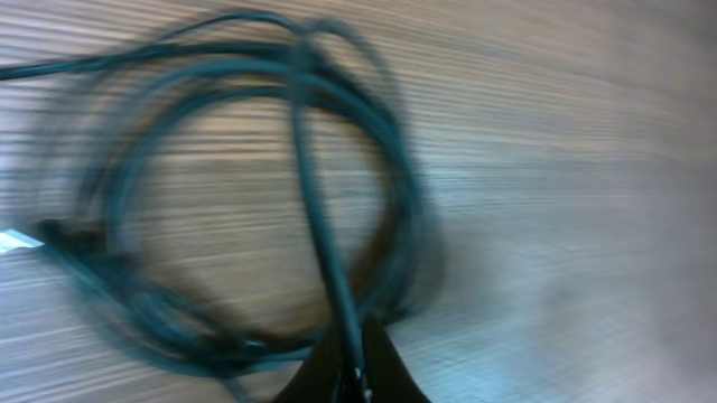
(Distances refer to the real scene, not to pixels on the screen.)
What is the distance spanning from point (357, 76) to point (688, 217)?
1.033 feet

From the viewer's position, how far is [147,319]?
111 mm

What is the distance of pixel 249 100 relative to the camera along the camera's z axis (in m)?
0.129

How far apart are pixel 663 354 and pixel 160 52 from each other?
365 mm

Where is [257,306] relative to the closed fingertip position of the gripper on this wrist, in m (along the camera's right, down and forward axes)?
(-0.035, 0.003, 0.032)

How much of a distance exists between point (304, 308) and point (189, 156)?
0.067m

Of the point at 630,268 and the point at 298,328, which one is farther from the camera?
the point at 630,268

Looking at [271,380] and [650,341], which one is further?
[650,341]

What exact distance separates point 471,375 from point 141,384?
0.457ft

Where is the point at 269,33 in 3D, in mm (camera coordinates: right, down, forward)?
(-33, -63, 134)

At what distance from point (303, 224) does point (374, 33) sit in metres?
0.088

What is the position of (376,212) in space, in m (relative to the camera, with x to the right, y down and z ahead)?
(0.007, 0.004, 0.153)

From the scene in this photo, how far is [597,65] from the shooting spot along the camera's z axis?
24.1 centimetres

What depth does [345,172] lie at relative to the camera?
14.7 centimetres

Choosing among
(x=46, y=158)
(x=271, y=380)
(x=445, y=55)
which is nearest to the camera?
(x=46, y=158)

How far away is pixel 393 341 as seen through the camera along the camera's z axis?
15.4cm

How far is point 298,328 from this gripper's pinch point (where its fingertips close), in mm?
47

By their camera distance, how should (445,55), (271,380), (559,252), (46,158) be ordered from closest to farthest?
1. (46,158)
2. (271,380)
3. (445,55)
4. (559,252)

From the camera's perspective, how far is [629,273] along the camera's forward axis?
0.249 m

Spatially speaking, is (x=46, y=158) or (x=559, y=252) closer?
(x=46, y=158)

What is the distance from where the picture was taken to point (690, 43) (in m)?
0.313

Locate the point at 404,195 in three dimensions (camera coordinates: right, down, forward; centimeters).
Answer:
(2.0, -0.3, 16.0)

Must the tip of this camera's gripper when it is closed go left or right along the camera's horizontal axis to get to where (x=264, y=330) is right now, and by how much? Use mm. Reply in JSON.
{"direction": "left", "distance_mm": 33}

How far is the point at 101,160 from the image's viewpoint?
0.353ft

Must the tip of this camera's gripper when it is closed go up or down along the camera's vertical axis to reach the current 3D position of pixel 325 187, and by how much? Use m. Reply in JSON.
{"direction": "up", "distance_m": 0.040}

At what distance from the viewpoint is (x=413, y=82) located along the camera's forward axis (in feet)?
0.544

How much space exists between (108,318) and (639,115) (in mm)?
336
